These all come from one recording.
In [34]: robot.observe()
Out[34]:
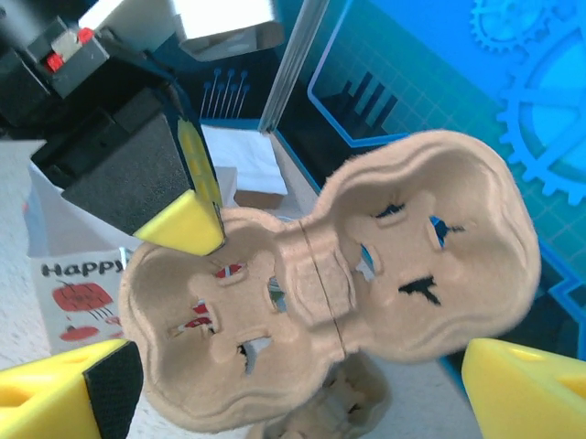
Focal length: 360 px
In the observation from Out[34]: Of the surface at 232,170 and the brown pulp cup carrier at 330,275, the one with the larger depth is the surface at 232,170.
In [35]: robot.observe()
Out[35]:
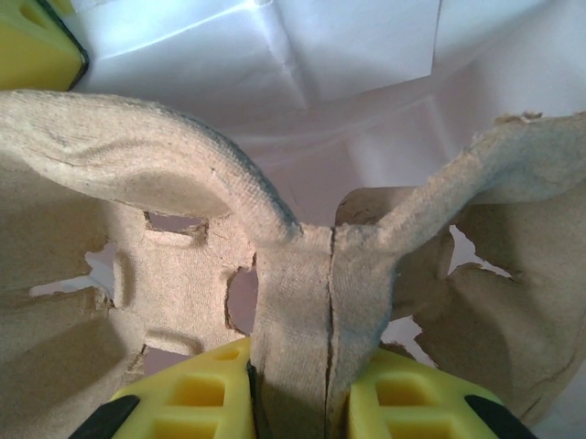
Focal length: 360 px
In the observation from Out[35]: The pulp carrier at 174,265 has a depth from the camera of 0.108 m.
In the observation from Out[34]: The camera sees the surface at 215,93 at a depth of 0.915 m.
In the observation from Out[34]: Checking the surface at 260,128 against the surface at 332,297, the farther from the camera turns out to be the surface at 260,128.
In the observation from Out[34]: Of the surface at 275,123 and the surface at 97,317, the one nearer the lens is the surface at 97,317.
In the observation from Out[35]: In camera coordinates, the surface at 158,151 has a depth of 0.066 m.
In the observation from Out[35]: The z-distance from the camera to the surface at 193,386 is 0.070 m.
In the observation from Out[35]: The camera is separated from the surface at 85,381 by 0.116 m.
